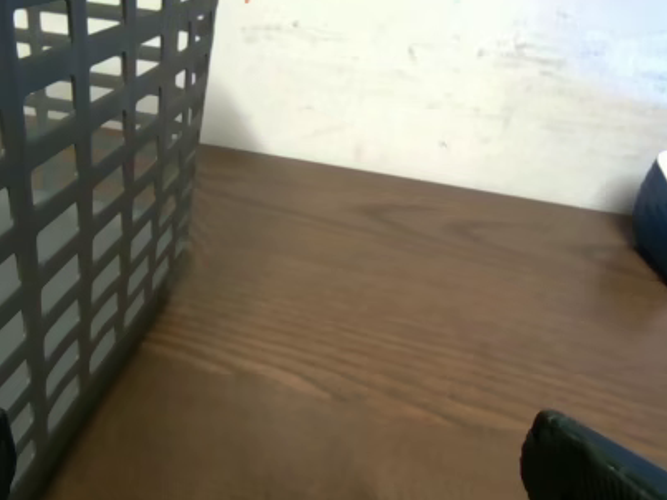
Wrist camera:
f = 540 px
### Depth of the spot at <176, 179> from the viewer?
28.8 cm

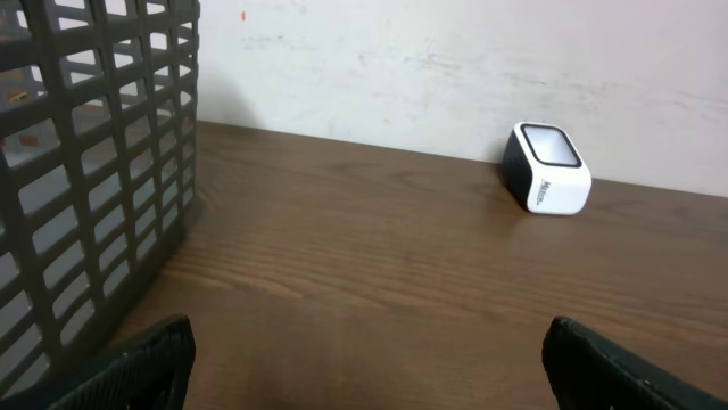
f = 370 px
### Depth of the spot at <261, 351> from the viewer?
26.7 cm

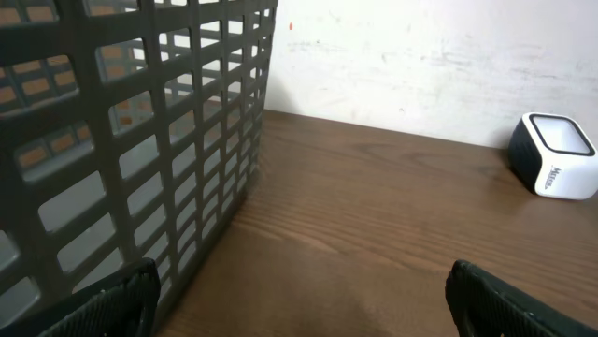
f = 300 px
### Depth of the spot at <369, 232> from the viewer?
34.8 cm

